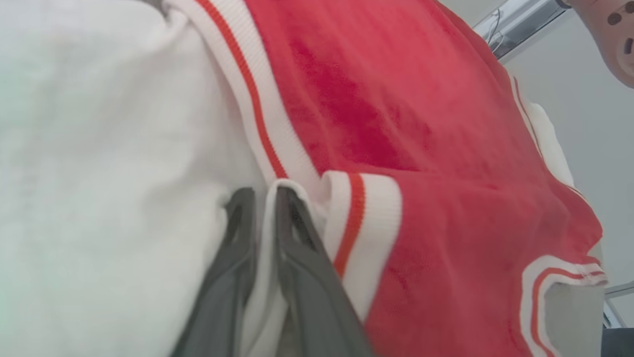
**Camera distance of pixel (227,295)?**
63mm

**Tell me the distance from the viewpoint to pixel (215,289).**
64mm

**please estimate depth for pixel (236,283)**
66mm

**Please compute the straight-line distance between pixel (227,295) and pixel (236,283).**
4mm

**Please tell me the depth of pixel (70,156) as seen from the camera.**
60mm

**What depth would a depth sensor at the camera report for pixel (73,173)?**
59mm

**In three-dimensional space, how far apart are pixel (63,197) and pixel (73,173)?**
5mm

